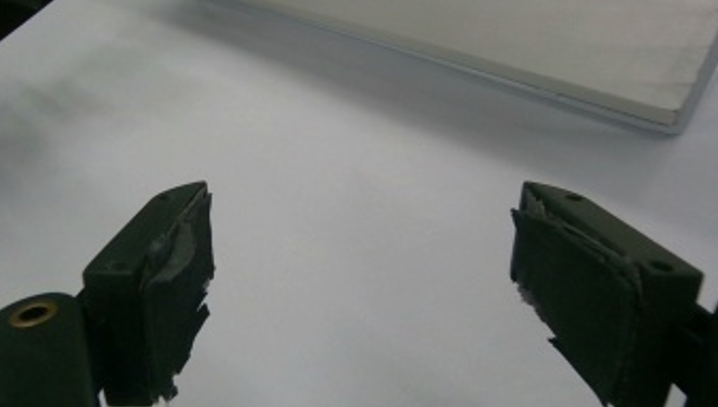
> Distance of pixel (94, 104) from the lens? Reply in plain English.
Pixel (94, 104) appears at a camera distance of 353 millimeters.
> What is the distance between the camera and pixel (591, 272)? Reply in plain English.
Looking through the camera, pixel (591, 272) is about 80 millimeters away.
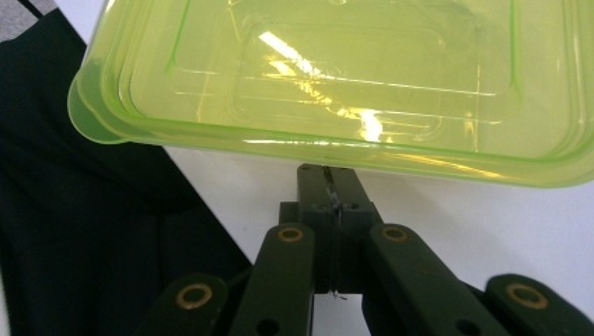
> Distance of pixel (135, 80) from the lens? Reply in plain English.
Pixel (135, 80) appears at a camera distance of 176 millimeters.
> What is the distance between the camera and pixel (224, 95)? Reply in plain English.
Looking through the camera, pixel (224, 95) is about 176 millimeters away.
